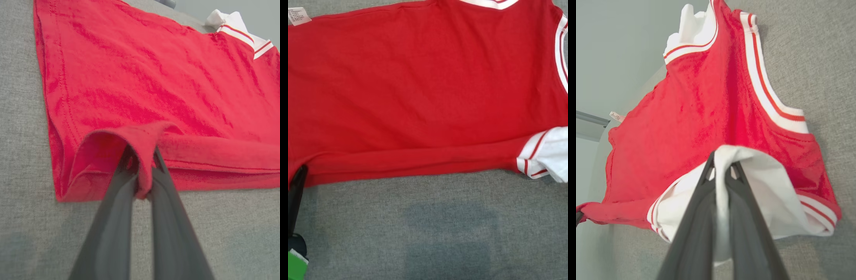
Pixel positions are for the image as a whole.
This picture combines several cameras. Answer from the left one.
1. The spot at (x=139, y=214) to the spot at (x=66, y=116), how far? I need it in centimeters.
9.0 cm
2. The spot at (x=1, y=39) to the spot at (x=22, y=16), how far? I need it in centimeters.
3.4 cm
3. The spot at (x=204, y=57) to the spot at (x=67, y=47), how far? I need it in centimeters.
18.7 cm
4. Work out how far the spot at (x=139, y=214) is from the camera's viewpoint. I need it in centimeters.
The depth is 14.1 cm.
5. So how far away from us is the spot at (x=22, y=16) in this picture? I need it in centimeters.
15.7 cm.
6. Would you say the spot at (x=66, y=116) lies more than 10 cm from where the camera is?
Yes
